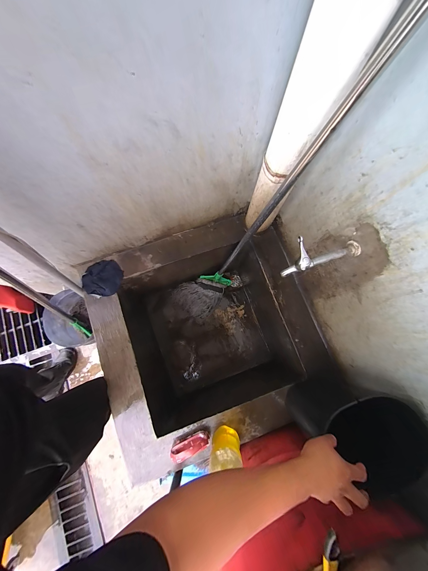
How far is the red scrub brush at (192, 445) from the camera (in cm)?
70.7
